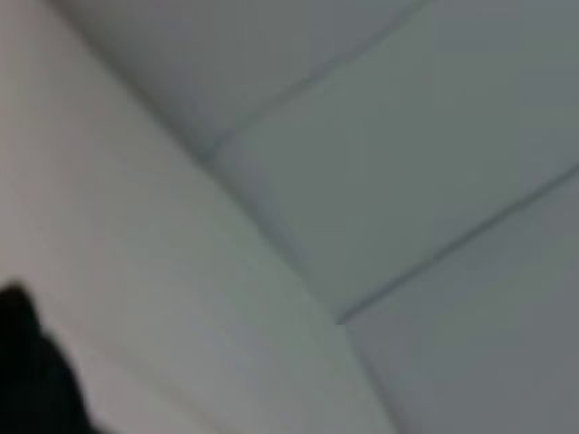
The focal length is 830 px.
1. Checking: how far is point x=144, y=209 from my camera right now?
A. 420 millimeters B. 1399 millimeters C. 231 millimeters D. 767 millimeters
D
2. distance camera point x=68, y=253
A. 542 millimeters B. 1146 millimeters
A
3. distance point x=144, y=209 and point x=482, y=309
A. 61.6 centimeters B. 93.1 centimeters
A
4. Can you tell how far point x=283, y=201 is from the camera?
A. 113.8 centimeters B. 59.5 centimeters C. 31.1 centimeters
A
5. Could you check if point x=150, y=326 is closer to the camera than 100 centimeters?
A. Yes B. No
A
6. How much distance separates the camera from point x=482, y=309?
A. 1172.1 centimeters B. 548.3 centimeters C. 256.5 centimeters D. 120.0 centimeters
D
